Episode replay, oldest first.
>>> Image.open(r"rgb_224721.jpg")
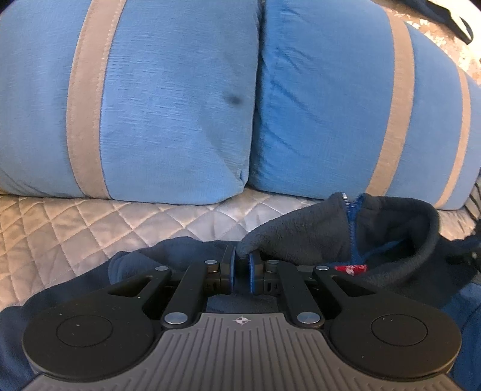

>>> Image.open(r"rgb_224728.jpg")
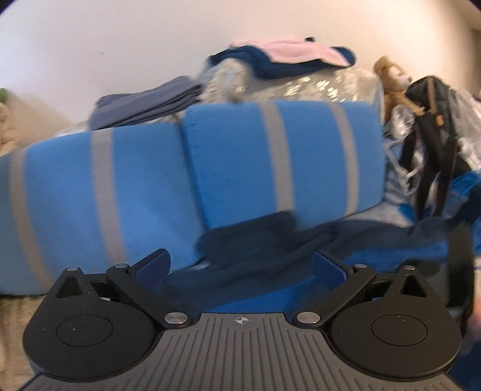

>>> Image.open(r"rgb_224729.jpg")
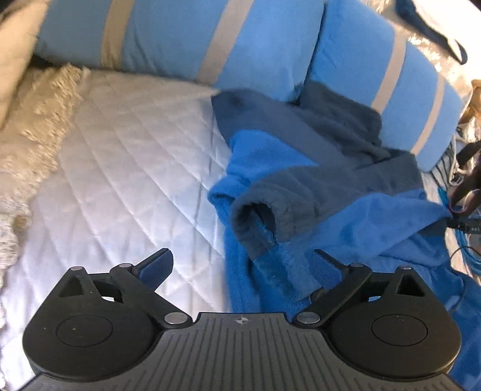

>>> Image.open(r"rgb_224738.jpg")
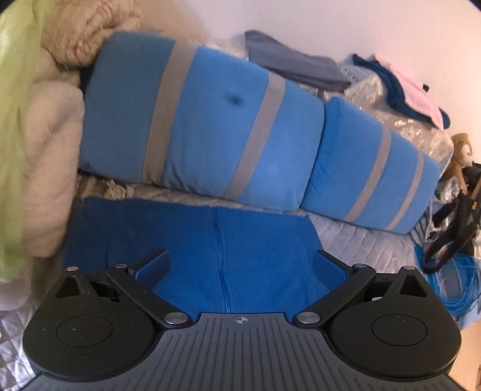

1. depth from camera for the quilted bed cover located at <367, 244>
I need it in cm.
57.9 centimeters.
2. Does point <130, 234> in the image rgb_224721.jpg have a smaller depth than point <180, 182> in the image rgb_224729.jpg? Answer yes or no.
Yes.
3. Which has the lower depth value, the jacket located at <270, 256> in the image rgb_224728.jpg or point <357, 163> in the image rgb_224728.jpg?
The jacket located at <270, 256> in the image rgb_224728.jpg.
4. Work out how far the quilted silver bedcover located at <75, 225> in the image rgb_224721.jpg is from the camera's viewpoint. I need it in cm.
19.3 centimeters.
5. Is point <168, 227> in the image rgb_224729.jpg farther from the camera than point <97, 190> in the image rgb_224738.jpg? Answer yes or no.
No.
